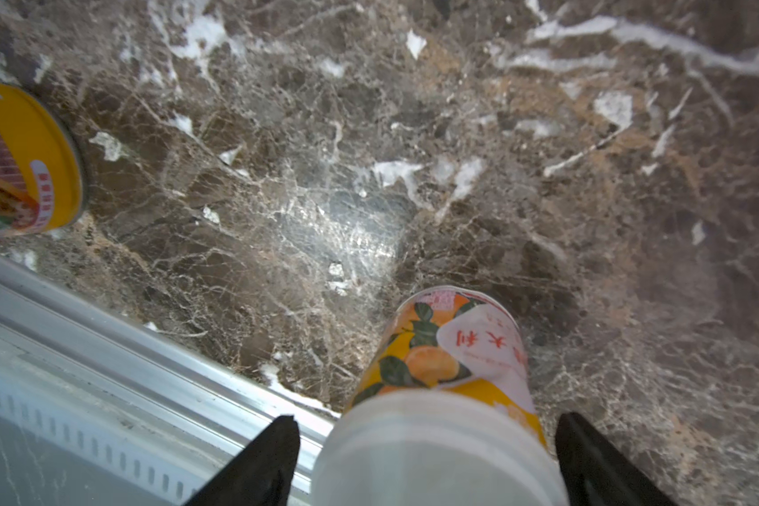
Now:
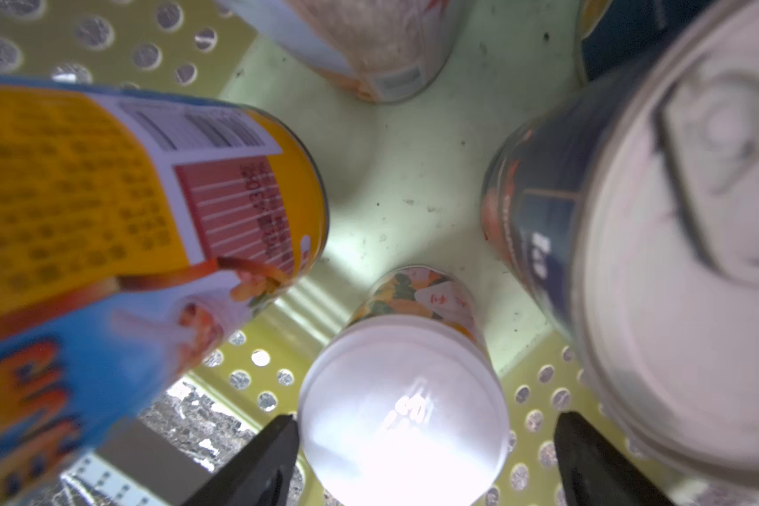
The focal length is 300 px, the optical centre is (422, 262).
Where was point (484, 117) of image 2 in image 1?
out of view
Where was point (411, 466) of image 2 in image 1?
out of view
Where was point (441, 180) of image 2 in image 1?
out of view
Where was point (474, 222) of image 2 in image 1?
out of view
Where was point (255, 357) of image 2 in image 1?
out of view
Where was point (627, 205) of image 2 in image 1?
out of view
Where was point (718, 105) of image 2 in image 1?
out of view
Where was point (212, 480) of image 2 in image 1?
on the gripper
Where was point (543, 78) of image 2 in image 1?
out of view
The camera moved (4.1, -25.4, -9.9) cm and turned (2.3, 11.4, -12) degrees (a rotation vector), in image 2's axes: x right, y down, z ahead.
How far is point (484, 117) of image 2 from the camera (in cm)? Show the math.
Match in image 1: out of view, so can't triangulate
Estimated depth ≈ 13.7 cm
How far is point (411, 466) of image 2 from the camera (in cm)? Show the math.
Match in image 1: out of view, so can't triangulate
Estimated depth ≈ 8.2 cm
